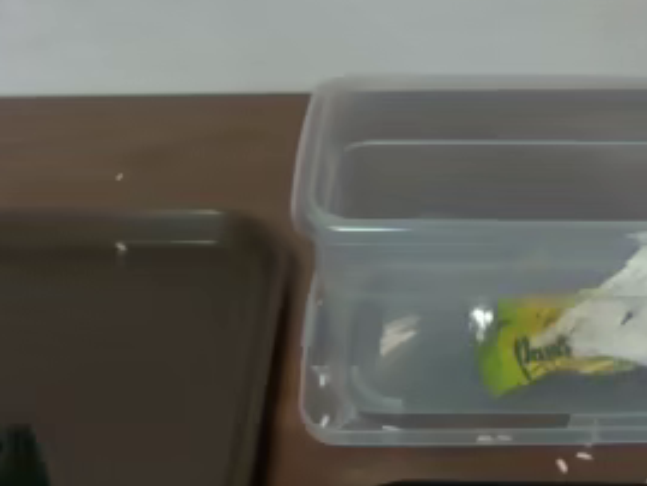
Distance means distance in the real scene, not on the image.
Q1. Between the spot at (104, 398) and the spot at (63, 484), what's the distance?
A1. 1.8 in.

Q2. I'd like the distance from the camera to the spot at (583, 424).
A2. 12.3 in.

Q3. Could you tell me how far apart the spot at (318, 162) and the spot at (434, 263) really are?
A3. 2.5 in.

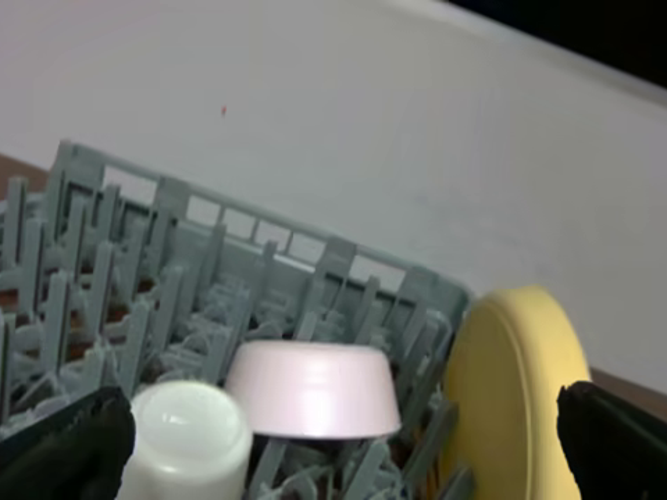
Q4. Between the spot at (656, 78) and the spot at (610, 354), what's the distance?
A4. 15.0 in.

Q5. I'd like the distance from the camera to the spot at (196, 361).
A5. 14.7 in.

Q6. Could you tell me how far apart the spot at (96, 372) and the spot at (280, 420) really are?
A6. 4.0 in.

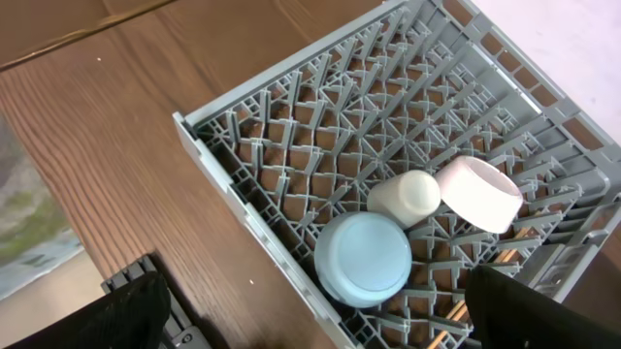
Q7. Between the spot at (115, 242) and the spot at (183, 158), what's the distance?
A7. 5.6 in.

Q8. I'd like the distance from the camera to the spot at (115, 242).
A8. 16.2 in.

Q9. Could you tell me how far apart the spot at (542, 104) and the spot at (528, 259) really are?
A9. 10.0 in.

